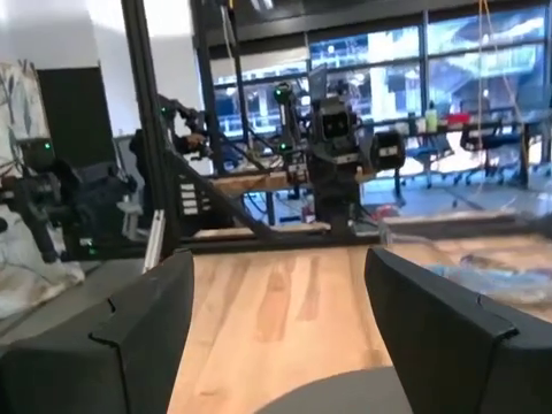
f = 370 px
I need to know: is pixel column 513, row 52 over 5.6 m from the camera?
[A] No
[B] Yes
[A]
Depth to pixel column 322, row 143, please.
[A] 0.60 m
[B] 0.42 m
[A]
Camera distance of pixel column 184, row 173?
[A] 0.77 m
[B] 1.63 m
[A]
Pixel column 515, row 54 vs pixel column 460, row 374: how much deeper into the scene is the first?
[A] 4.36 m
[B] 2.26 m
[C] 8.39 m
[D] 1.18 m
[A]
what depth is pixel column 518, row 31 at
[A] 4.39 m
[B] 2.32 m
[A]
